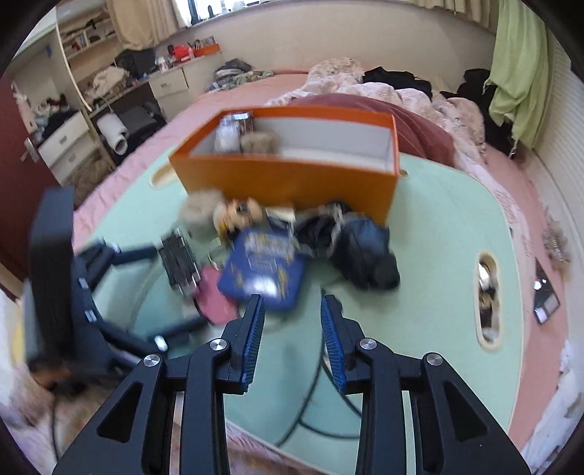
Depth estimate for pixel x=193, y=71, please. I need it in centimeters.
102.4 centimetres
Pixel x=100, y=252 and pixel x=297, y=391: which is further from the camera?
Pixel x=100, y=252
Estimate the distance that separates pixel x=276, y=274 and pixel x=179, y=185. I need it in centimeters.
22.6 centimetres
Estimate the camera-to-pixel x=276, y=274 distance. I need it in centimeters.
17.1 centimetres
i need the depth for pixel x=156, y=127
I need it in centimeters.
132.6 centimetres
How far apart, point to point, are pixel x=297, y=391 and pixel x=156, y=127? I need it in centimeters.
186.2 centimetres
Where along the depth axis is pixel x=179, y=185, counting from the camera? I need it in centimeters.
29.6 centimetres
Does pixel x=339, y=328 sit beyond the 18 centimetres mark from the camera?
No
